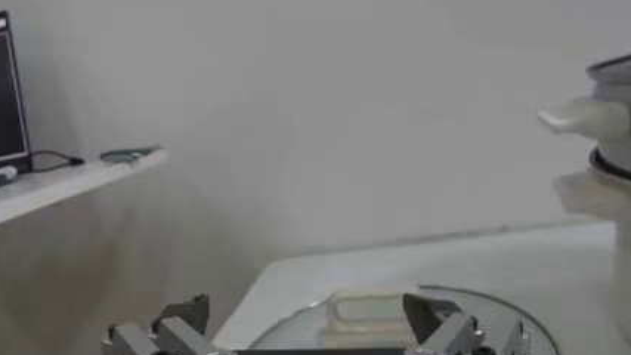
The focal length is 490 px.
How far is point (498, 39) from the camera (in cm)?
62.5
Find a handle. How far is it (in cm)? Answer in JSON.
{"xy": [597, 119], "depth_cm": 32.9}
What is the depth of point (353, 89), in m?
0.69
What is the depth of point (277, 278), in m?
0.69
